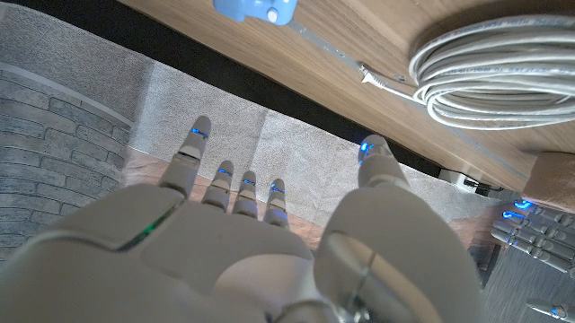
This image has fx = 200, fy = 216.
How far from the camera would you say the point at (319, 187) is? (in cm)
55.6
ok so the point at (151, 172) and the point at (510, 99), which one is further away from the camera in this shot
point at (151, 172)
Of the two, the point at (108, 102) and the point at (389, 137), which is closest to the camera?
point at (108, 102)
